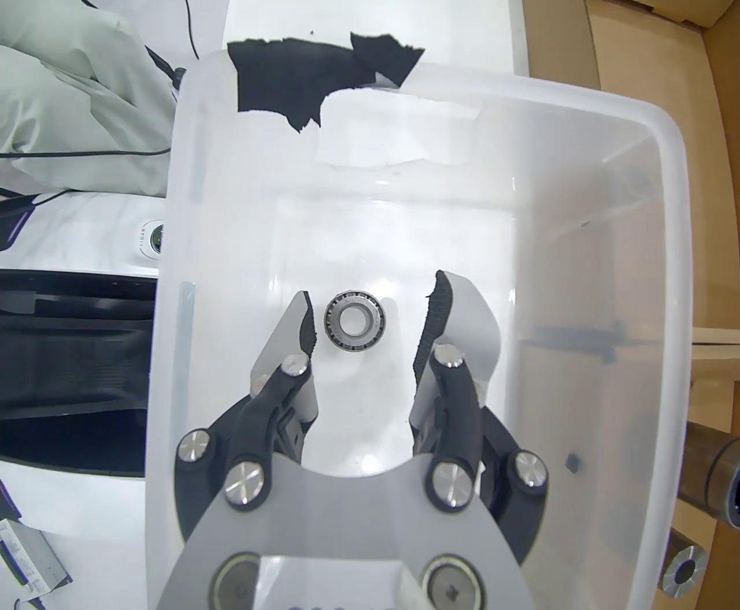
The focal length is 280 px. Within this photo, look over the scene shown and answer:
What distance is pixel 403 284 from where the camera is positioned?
0.187m

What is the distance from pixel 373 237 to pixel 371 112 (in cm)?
9.2

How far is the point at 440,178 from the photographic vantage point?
164 mm

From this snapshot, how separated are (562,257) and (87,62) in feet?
2.062

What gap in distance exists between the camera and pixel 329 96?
105 mm

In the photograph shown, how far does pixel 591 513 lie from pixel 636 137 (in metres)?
0.171

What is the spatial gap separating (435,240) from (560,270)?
3.04 inches

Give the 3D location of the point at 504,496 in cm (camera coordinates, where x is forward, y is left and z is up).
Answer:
(6.1, -3.3, -4.7)

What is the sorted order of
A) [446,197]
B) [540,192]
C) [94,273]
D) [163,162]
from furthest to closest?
[163,162]
[94,273]
[446,197]
[540,192]

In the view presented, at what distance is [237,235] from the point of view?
0.606ft

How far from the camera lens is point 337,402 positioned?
182 mm

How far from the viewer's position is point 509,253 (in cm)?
19.0

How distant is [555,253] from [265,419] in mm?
174

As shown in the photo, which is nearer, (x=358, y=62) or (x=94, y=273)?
(x=358, y=62)

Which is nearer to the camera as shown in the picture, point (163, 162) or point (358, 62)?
point (358, 62)

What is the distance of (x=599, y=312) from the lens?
12.7 cm

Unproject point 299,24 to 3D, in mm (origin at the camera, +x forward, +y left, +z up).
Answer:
(197, 46, 203)

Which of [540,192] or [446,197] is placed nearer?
[540,192]

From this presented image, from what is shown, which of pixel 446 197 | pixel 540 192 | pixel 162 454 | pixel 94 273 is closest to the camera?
pixel 162 454

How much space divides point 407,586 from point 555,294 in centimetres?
16.3

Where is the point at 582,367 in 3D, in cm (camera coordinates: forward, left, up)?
(13.4, -11.3, -3.8)

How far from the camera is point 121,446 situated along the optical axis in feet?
1.425

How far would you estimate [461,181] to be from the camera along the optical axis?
164 millimetres
